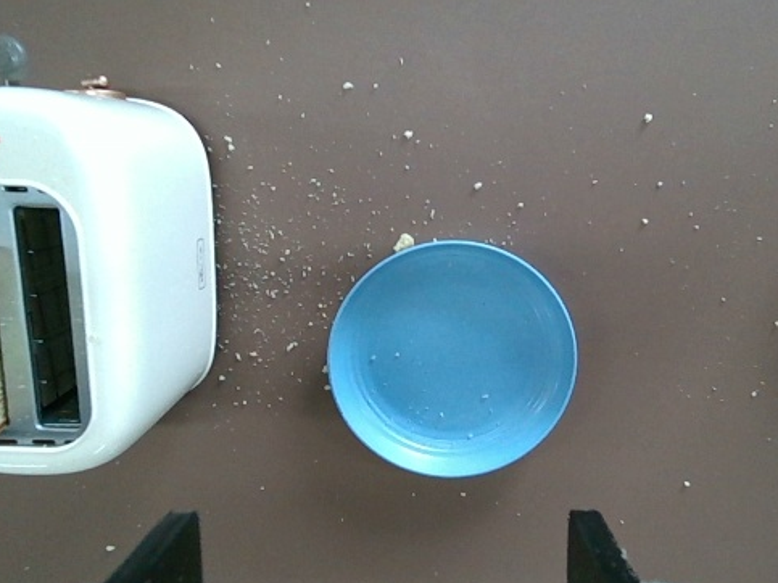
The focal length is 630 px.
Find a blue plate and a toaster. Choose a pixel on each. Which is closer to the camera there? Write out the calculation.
Blue plate: pixel (455, 350), depth ≈ 51.3 cm
Toaster: pixel (86, 186), depth ≈ 32.7 cm
Compare the depths: 32.7 < 51.3
Answer: toaster
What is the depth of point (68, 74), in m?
0.465
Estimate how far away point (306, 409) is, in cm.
52.9
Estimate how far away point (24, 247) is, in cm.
34.4
